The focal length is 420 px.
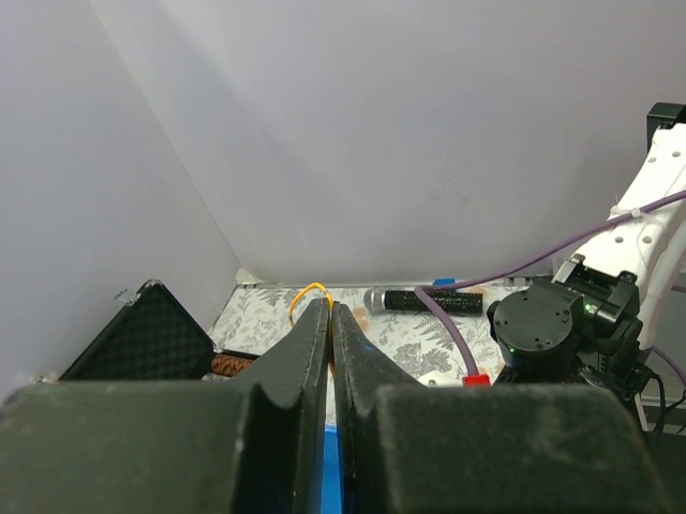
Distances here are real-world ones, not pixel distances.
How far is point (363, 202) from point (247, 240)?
33.7 centimetres

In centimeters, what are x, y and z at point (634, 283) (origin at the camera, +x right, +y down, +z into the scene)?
(26.6, 2.0, 36.9)

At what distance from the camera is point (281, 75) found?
684mm

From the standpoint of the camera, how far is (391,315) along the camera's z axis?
2.778ft

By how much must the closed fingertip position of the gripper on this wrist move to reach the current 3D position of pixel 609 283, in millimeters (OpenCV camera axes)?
(253, 3, 232)

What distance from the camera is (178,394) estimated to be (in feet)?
0.11

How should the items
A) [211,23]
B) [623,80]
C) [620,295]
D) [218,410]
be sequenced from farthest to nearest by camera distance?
[211,23] → [623,80] → [620,295] → [218,410]

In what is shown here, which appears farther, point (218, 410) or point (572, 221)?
point (572, 221)

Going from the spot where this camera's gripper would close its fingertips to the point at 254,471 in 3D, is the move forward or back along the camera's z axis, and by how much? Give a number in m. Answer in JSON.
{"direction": "back", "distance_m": 0.116}

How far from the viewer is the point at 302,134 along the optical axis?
2.465ft

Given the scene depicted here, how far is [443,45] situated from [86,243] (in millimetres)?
639

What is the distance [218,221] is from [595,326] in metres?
0.83

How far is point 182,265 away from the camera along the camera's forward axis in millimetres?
907

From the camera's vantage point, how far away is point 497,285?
0.83m

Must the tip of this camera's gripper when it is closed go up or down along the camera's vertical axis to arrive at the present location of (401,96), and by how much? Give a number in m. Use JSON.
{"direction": "up", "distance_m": 0.272}

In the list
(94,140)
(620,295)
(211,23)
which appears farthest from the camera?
(94,140)

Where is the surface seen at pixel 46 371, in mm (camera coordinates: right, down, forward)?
(-438, 168, 631)

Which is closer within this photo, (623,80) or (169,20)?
(623,80)

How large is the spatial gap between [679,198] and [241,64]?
62.4 centimetres

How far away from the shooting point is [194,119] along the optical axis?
80.5 centimetres

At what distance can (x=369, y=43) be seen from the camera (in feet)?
1.99

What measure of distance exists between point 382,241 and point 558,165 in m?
0.35

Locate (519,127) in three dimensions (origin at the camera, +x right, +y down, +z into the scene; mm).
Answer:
(280, -202, 633)

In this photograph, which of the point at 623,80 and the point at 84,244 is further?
the point at 84,244

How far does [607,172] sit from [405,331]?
42.6cm

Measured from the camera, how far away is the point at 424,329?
0.80 meters

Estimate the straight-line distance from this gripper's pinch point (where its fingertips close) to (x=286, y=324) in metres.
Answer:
0.78
